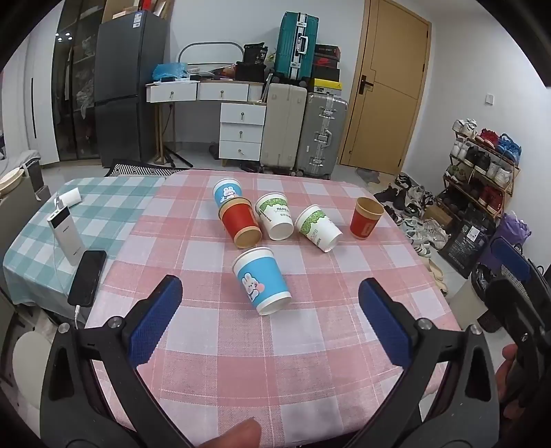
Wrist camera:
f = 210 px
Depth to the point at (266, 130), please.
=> 1608 millimeters
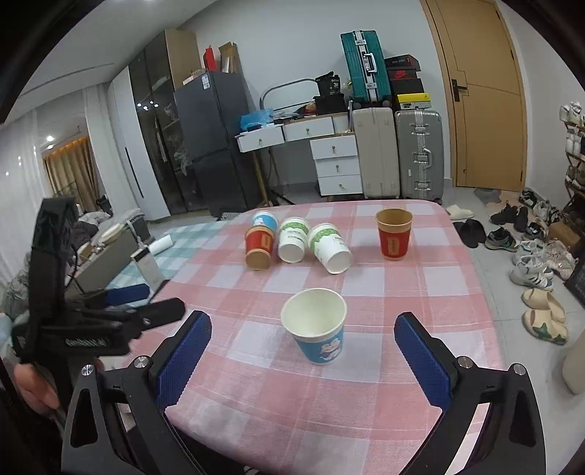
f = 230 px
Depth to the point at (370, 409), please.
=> 204 millimeters
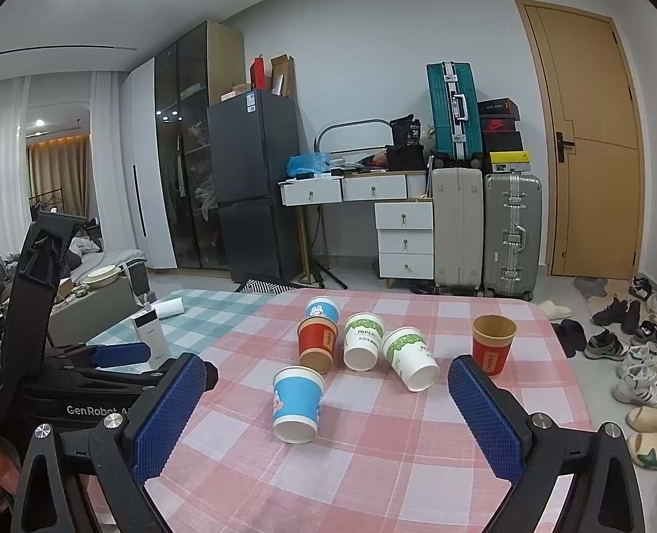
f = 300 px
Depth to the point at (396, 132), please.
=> 1626 millimeters
